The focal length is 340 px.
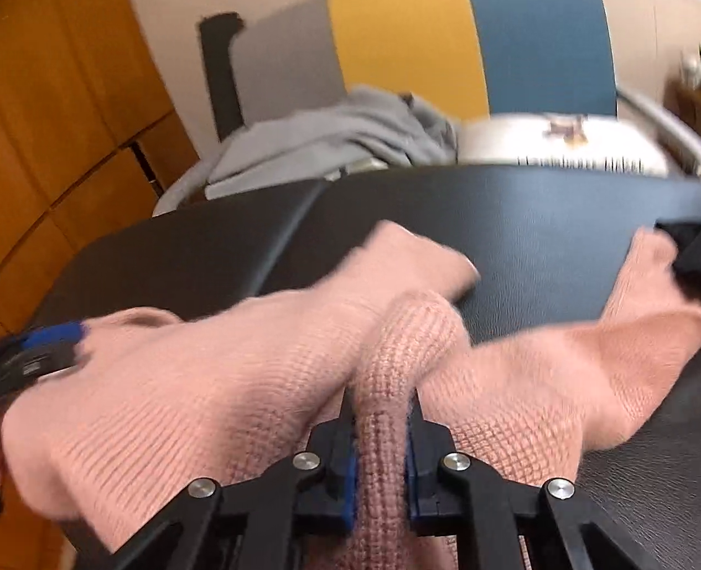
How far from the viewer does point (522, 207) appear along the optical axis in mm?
319

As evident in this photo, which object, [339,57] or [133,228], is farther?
[339,57]

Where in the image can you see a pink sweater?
(246, 377)

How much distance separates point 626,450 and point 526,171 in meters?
0.338

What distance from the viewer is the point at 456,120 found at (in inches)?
31.32

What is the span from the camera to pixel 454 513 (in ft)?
0.199

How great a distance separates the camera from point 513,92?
73.6 centimetres

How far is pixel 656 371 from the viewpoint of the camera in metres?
0.135

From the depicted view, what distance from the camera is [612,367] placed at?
0.497 ft

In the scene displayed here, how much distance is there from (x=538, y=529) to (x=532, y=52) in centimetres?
99.8

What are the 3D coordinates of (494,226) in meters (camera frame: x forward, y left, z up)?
(0.309, -0.139, 0.059)

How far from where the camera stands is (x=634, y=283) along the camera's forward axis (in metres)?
0.208

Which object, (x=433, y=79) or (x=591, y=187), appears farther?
(x=433, y=79)

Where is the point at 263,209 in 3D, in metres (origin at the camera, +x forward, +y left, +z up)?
(0.482, 0.127, 0.110)

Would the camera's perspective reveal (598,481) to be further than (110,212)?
No

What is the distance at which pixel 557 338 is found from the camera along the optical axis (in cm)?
17.3

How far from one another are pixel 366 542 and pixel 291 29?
3.748 ft

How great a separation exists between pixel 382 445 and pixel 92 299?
639 mm
